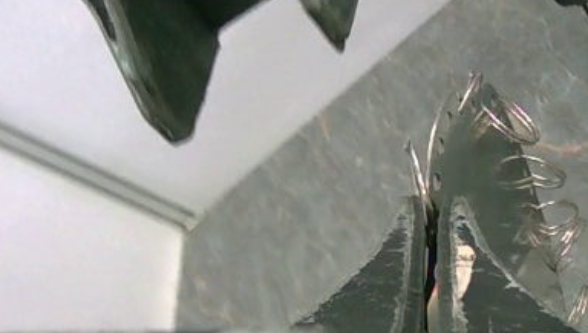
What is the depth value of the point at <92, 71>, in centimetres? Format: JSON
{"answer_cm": 96}
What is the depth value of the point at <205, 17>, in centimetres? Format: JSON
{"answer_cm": 24}
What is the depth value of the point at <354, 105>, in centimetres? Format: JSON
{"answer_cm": 90}
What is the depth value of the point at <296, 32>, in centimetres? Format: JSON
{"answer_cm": 92}
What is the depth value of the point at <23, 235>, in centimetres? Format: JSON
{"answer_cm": 97}
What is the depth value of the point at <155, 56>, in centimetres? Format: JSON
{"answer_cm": 19}
